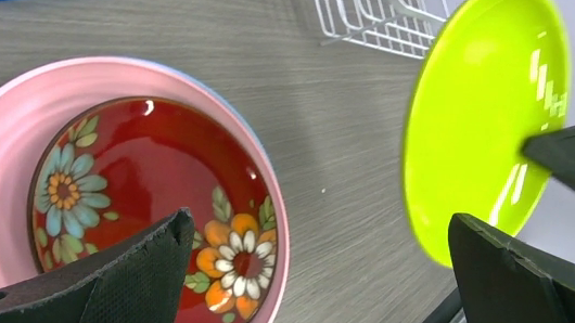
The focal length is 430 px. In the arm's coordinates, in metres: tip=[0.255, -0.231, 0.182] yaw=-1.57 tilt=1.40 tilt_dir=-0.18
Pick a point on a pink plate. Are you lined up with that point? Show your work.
Pink plate: at (27, 111)
Where the gripper would land if lowered straight down: (123, 282)
Offset right in the image ≈ -0.077 m
Offset up in the image ≈ 0.071 m
Image right, in the arm's axes = (cos(yaw), sin(yaw)) = (cos(-1.57), sin(-1.57)) = (0.001, -1.000)
Image up, in the arm's axes = (-sin(yaw), cos(yaw)) = (1.000, 0.001)
Move = offset right × image right + offset up × image up = -0.077 × (0.001, -1.000) + 0.071 × (1.000, 0.001) = (0.071, 0.077) m
Goal = tip + move = (0.255, -0.231) + (0.071, 0.077) = (0.326, -0.154) m
Distance to move = √(0.071² + 0.077²) = 0.105 m
Lined up (within 0.02 m)? 0.105 ≥ 0.02, so no
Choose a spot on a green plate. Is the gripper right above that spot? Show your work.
Green plate: at (493, 84)
Where the gripper would land if lowered straight down: (123, 282)
Offset right in the image ≈ 0.099 m
Offset up in the image ≈ 0.095 m
Image right, in the arm's axes = (cos(yaw), sin(yaw)) = (cos(-1.57), sin(-1.57)) = (0.001, -1.000)
Image up, in the arm's axes = (-sin(yaw), cos(yaw)) = (1.000, 0.001)
Move = offset right × image right + offset up × image up = 0.099 × (0.001, -1.000) + 0.095 × (1.000, 0.001) = (0.095, -0.099) m
Goal = tip + move = (0.255, -0.231) + (0.095, -0.099) = (0.350, -0.330) m
Distance to move = √(0.095² + (-0.099)²) = 0.137 m
Lined up (within 0.02 m)? 0.137 ≥ 0.02, so no
